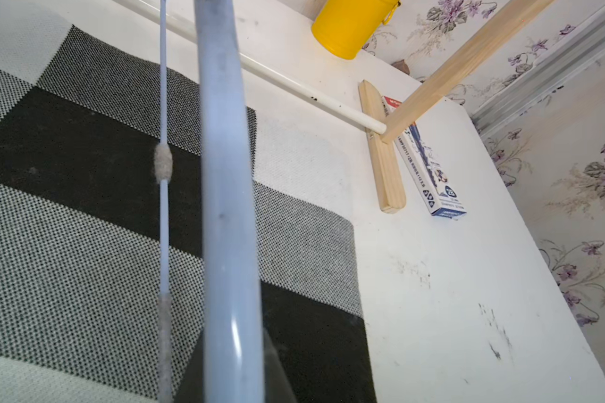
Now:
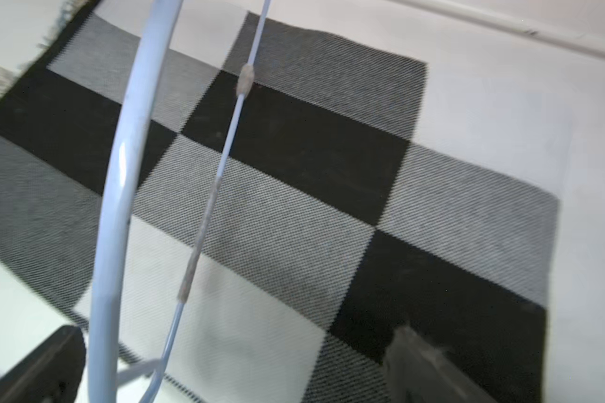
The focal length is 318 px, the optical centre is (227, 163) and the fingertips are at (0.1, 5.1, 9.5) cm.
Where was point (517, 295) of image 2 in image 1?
[346, 312]
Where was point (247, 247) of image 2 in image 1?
[83, 328]
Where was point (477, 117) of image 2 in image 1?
[296, 159]
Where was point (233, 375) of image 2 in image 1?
out of view
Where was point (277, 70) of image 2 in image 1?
[114, 97]
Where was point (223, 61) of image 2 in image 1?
[38, 76]
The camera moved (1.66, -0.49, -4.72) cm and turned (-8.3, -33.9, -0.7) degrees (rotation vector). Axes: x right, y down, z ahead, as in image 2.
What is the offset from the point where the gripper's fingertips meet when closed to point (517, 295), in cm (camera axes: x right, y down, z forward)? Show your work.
In image 1: (346, 312)
Lens distortion: small
Without the rotation = (346, 312) rotated by (8.3, 33.9, 0.7) degrees = (640, 328)
Disparity in x = 640 − 517 = 123 px
Pixels from centre = 640 − 227 = 413 px
Depth = (focal length × move right − pixels from centre × move ahead) / disparity = (318 × 1.66 − 413 × (-4.72)) / 123 = (527.88 − (-1949.36)) / 123 = 2477.24 / 123 = 20.1 cm
Right of the camera ≈ 18.3 cm
Down from the camera ≈ 7.8 cm
Offset = (right, down, depth) − fingertips = (18.3, 7.8, 20.1) − (0.1, 5.1, 9.5) = (18.2, 2.7, 10.6) cm
Would the fingertips close on that exact spot? no
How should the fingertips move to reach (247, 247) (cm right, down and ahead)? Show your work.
In image 1: (83, 328)
Lens distortion: small
Without the rotation = (83, 328) rotated by (8.3, 33.9, 0.7) degrees = (282, 262)
Disparity in x = 282 − 247 = 35 px
Pixels from centre = 282 − 227 = 55 px
Depth = (focal length × move right − pixels from centre × move ahead) / disparity = (318 × 1.66 − 55 × (-4.72)) / 35 = (527.88 − (-259.6)) / 35 = 787.48 / 35 = 22.5 cm
Right of the camera ≈ 1.4 cm
Down from the camera ≈ 5.5 cm
Offset = (right, down, depth) − fingertips = (1.4, 5.5, 22.5) − (0.1, 5.1, 9.5) = (1.3, 0.4, 13.0) cm
Would the fingertips close on that exact spot? no
